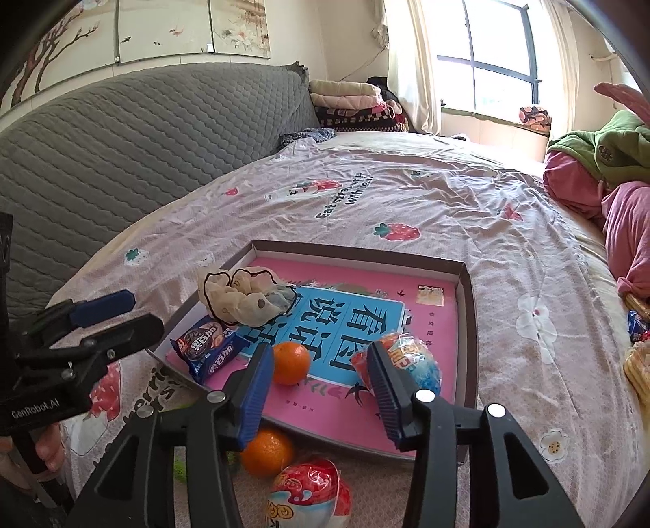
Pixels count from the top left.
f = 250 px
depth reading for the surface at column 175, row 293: 32 centimetres
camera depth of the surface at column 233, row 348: 23 centimetres
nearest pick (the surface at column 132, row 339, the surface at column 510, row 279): the surface at column 132, row 339
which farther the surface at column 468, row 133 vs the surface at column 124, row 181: the surface at column 468, row 133
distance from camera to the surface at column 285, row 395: 19 centimetres
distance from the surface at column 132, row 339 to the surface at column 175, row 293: 25 centimetres
